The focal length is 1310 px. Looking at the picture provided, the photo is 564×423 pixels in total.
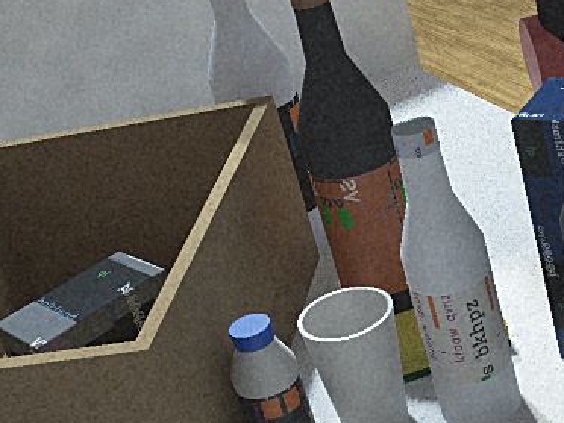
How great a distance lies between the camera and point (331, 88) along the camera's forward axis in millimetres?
1005

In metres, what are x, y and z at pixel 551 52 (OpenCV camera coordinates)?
(0.223, -0.132, 1.076)

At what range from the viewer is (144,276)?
45.38 inches

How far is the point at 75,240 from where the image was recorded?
50.16 inches

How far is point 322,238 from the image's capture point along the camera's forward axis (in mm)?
1260

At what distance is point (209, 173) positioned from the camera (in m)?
1.21

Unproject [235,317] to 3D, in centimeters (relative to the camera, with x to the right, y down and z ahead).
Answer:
(-3.5, 8.0, 99.4)

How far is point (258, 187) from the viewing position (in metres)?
1.09

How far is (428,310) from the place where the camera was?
0.91m

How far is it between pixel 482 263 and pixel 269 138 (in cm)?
30.2

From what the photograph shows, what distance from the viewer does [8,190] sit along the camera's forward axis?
4.136 ft

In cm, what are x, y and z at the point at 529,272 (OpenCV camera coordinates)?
(21.2, 5.2, 111.8)

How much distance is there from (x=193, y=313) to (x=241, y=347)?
45 millimetres

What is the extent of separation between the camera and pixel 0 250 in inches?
49.48
